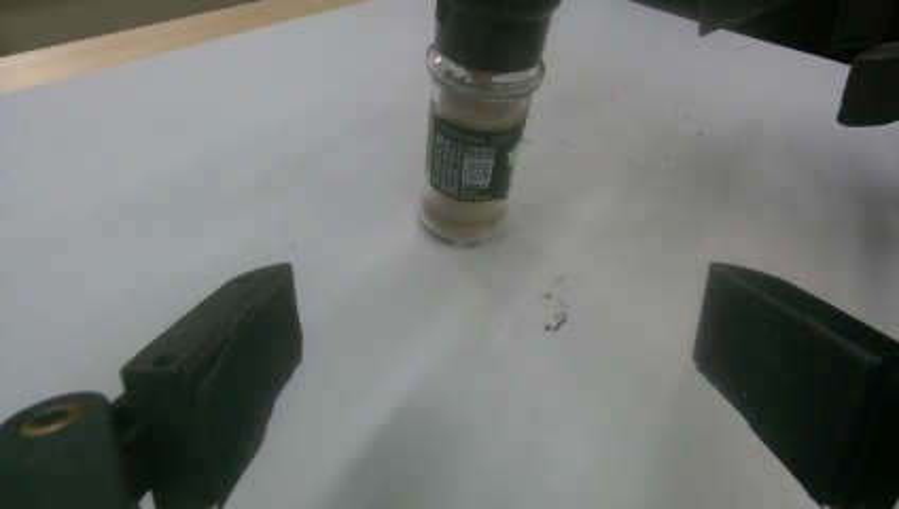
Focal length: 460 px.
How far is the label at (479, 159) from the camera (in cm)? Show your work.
Real span ≈ 3.3 cm
Edges: (430, 156), (514, 162)
Apparent span = sqrt((514 - 430)^2 + (162 - 156)^2) = 84 px
Distance from the camera = focal length * real span / apparent span = 460 * 3.3 / 84 = 18.1 cm
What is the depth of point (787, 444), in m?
0.07
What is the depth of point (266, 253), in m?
0.19
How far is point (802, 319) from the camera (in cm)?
6.8
